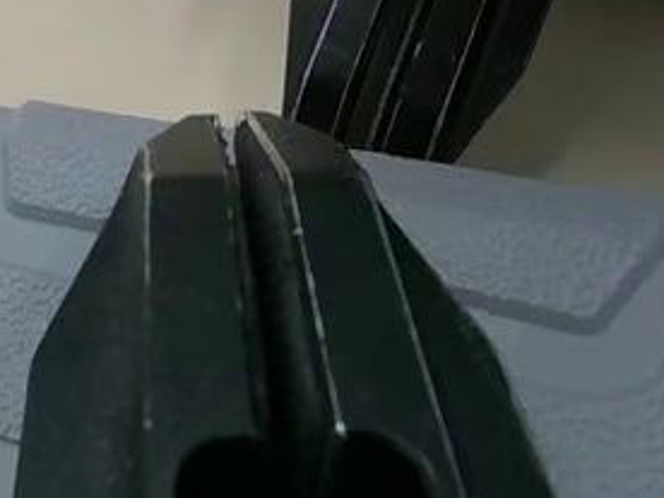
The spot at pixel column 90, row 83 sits 17.1 centimetres from the camera.
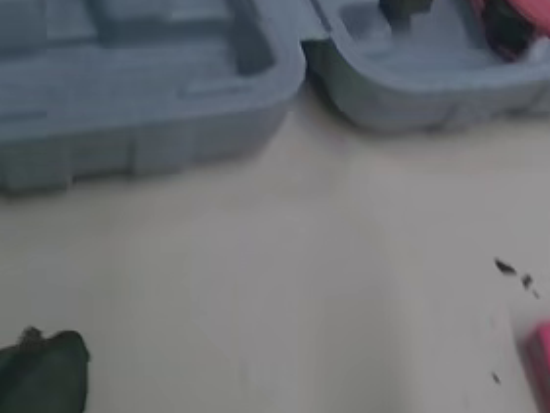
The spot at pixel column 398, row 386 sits 15.9 centimetres from the camera.
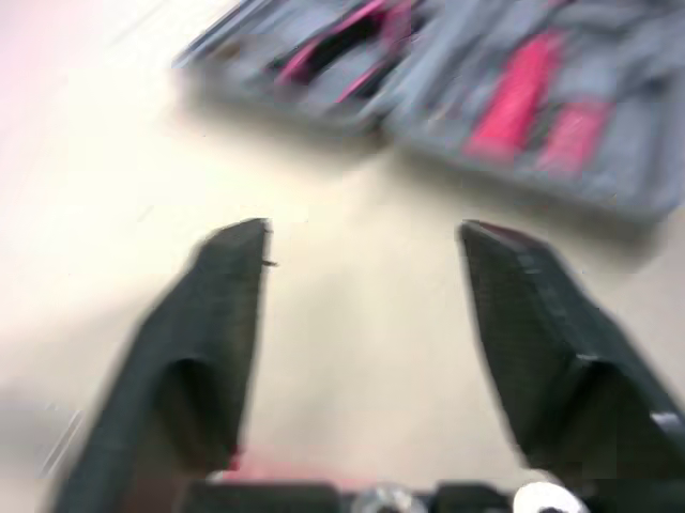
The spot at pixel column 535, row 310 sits 6.5 centimetres from the camera.
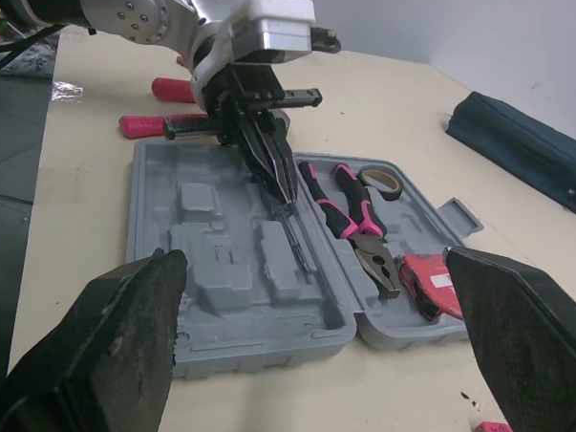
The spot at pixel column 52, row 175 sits 27.7 centimetres from the camera.
